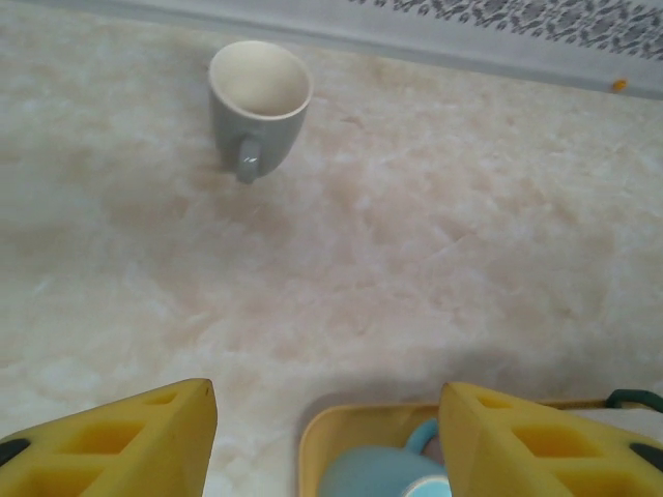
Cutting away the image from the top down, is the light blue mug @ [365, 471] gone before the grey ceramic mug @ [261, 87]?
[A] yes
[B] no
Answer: B
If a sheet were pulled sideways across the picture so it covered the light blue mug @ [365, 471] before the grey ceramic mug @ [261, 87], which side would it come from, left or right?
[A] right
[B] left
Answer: A
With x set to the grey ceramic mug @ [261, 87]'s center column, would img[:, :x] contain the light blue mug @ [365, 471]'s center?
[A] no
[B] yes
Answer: A
